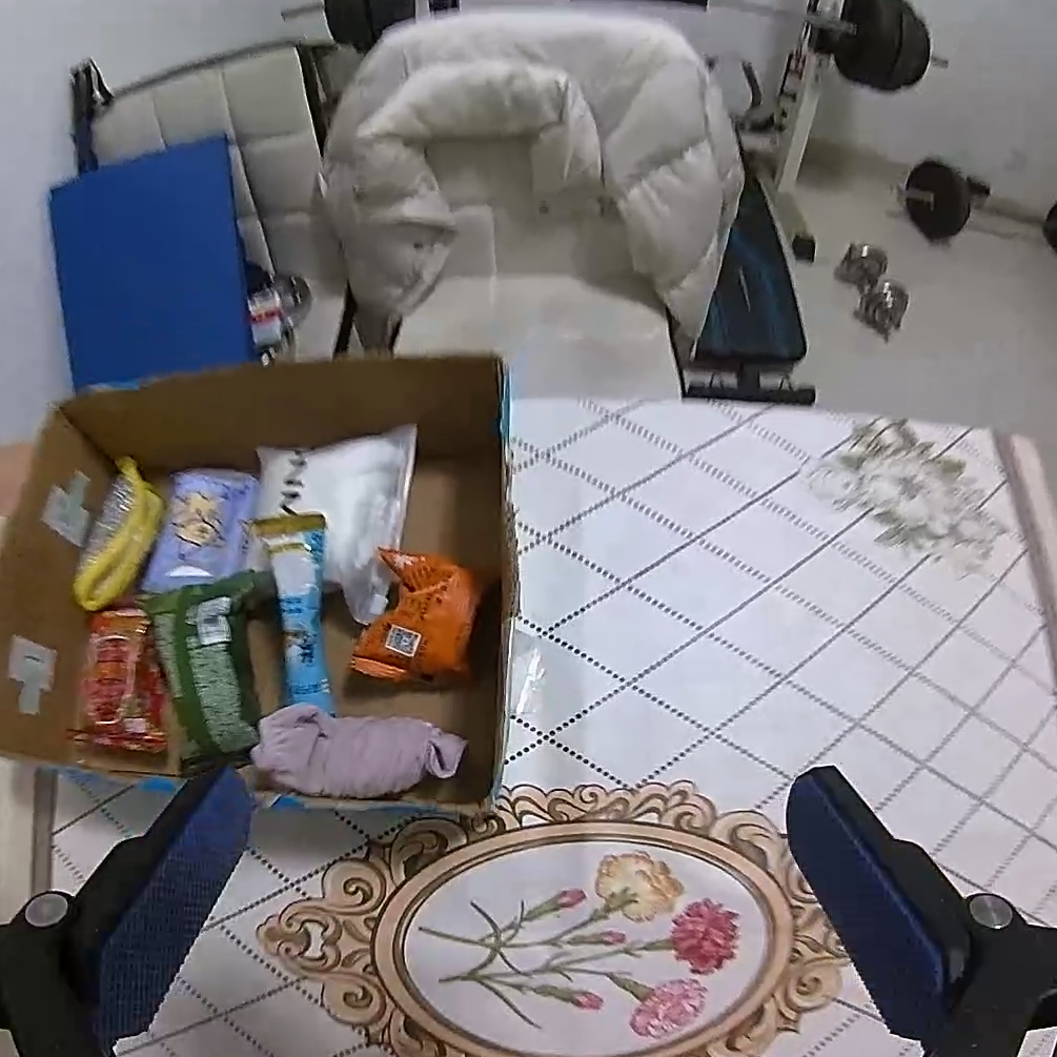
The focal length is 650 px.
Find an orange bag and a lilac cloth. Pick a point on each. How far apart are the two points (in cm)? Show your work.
Orange bag: at (422, 624), depth: about 34.5 cm
Lilac cloth: at (353, 750), depth: about 32.0 cm
Gap across the image: about 7.3 cm
Depth gap = 34.5 - 32.0 = 2.5 cm
Straight-line distance = sqrt(gap across the image^2 + depth gap^2) = sqrt(7.3^2 + 2.5^2) = 7.7 cm
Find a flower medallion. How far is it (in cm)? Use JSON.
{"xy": [574, 934], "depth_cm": 33.2}
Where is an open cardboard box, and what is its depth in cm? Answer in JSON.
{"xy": [17, 545], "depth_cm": 33.3}
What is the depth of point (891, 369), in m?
1.33
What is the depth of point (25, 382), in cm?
67.3
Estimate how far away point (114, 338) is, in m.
0.75
